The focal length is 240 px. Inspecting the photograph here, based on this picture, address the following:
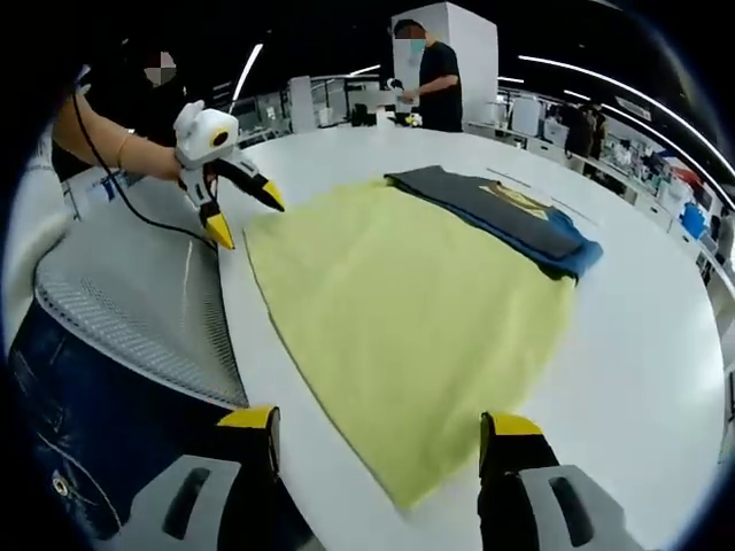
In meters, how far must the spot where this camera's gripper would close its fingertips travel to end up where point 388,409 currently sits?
0.013

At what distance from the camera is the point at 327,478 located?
0.107m

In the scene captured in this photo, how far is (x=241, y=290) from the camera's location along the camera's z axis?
0.729 feet

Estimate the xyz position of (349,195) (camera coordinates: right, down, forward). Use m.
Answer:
(-0.040, -0.153, 0.343)

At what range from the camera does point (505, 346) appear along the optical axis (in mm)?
149

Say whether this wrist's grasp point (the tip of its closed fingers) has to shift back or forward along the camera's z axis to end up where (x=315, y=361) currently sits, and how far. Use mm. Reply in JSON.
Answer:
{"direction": "forward", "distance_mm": 33}

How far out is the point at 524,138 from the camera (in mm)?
1652

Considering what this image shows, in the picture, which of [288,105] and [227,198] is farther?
[288,105]

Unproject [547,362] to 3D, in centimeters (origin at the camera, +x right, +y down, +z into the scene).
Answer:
(11.9, 4.5, 13.4)

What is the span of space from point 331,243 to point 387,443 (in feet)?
0.662

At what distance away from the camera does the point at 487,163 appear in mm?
513

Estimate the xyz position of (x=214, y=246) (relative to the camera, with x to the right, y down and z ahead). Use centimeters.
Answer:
(-24.2, -7.6, 30.0)

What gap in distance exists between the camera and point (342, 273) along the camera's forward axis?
8.57 inches

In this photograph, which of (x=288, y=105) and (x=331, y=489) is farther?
(x=288, y=105)

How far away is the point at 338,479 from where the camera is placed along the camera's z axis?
10.6cm

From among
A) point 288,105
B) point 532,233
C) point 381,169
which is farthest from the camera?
point 288,105

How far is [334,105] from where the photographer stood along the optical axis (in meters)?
3.884

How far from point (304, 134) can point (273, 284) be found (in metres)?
1.324

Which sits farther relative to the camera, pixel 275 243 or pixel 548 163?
pixel 548 163

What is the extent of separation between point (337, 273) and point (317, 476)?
16.6 centimetres

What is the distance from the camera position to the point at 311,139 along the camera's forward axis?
3.034ft

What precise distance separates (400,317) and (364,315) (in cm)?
2.7

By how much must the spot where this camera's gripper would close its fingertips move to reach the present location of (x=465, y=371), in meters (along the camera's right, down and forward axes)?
(0.046, -0.008, 0.015)

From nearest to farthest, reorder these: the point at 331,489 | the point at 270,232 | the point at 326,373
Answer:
the point at 331,489 → the point at 326,373 → the point at 270,232

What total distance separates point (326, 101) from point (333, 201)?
17.634ft

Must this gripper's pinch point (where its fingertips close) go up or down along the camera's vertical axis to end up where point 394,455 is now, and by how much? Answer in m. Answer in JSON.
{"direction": "down", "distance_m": 0.032}

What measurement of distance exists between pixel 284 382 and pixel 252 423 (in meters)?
0.072
